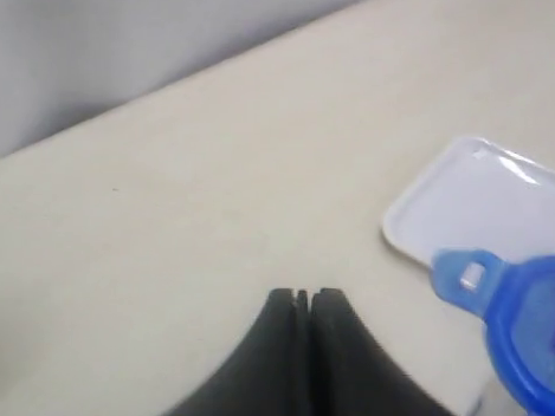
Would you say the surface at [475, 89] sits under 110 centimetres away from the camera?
yes
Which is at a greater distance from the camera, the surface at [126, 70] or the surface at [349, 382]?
the surface at [126, 70]
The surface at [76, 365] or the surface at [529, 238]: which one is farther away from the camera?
the surface at [529, 238]
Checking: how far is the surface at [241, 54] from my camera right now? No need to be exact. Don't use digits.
sixty-seven centimetres
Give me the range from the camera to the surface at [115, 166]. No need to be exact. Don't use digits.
fifty-one centimetres
